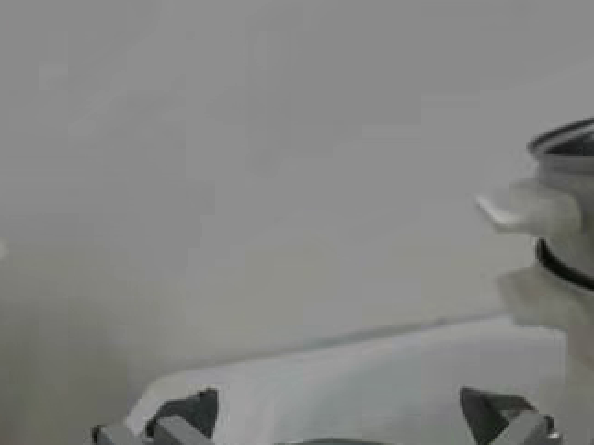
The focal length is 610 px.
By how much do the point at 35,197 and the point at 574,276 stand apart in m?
0.60

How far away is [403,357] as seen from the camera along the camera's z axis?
0.64 m

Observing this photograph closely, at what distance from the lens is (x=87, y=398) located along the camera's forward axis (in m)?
0.76

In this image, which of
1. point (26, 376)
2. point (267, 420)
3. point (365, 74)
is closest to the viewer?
point (267, 420)

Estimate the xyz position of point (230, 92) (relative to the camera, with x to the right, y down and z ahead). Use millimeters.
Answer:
(-72, -141, 674)

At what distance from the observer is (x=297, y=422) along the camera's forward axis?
0.55 m

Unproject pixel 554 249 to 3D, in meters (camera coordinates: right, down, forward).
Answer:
(0.162, 0.017, 0.375)

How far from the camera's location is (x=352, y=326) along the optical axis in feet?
2.33

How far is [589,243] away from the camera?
327mm

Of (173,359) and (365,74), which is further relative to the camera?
(173,359)

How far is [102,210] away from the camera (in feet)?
2.34

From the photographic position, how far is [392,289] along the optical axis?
2.286 ft

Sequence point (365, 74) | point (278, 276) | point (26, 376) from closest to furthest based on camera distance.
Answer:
1. point (365, 74)
2. point (278, 276)
3. point (26, 376)

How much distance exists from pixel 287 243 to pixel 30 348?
358 millimetres

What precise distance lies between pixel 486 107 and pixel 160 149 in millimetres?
361

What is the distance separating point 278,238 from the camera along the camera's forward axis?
0.70m

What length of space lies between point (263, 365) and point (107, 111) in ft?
1.11

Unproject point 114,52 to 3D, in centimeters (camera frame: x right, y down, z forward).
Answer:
(-20.0, -18.6, 67.8)

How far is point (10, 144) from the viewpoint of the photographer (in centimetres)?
71.0

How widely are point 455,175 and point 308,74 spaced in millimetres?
194

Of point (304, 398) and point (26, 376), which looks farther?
point (26, 376)

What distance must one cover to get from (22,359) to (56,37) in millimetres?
394

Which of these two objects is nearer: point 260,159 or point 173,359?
point 260,159
